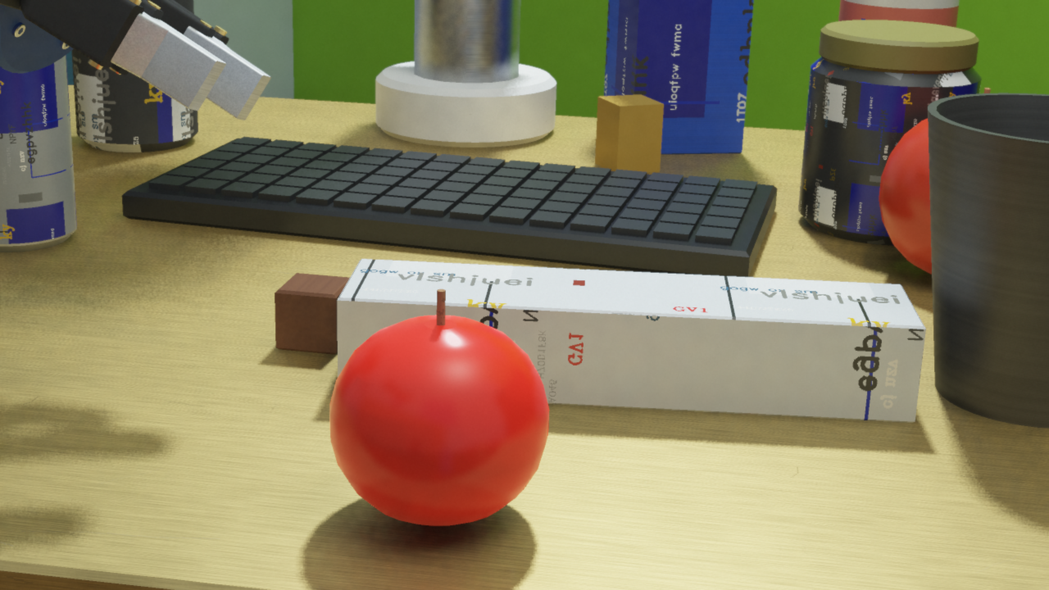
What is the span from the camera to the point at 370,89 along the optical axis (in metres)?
4.648

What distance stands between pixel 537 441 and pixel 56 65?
1.147ft

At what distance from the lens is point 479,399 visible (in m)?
0.413

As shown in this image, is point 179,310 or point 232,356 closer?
point 232,356

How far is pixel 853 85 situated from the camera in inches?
28.14

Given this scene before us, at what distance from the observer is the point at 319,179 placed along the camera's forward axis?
758 mm

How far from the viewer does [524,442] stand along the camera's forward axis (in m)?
0.421

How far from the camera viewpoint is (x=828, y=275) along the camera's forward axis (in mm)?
685

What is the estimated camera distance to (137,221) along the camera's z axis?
73.5 centimetres

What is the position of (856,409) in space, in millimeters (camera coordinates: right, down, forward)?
(114, 39, 524)

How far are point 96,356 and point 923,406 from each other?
0.299 meters

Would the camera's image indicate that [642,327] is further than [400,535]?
Yes

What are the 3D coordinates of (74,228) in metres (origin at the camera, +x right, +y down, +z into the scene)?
(-0.206, -0.031, 0.701)

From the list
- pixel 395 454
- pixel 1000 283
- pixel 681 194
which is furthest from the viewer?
pixel 681 194

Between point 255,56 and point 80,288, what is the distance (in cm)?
425.5

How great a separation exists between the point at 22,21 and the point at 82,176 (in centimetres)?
32.4

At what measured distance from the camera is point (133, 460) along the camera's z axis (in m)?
0.476

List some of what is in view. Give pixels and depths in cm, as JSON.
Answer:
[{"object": "block", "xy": [308, 313], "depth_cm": 56.6}, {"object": "box", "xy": [669, 335], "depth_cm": 52.0}]
